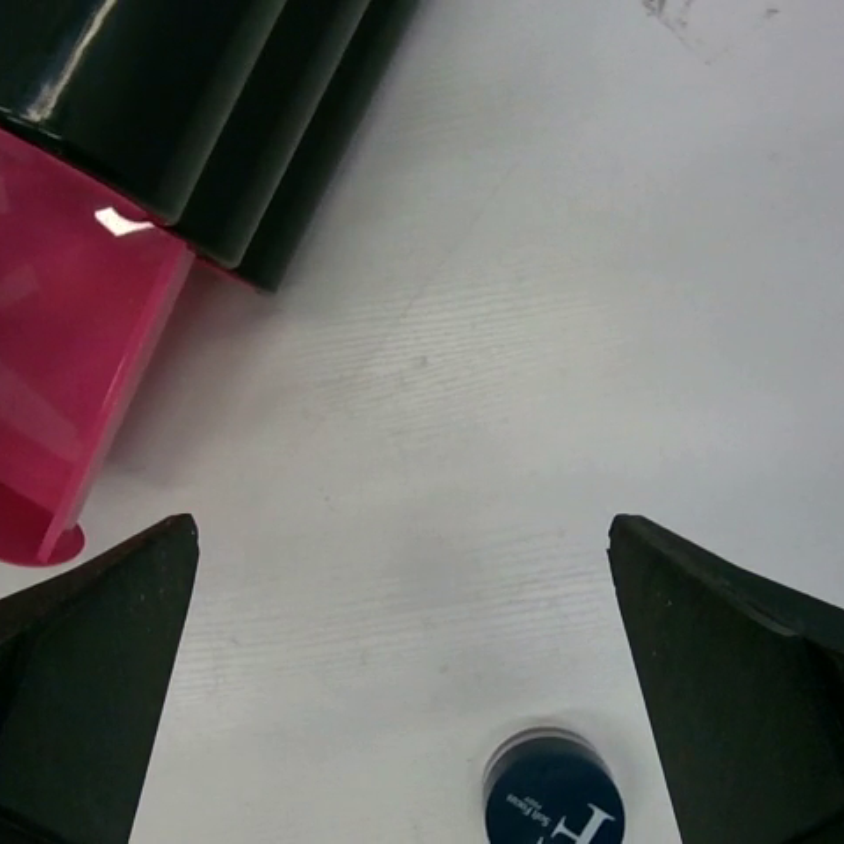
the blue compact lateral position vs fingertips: right: 66 millimetres
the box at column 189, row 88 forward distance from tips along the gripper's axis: 102 millimetres
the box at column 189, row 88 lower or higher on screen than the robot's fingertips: higher
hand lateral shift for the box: left: 54 millimetres
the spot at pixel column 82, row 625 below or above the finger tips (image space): below
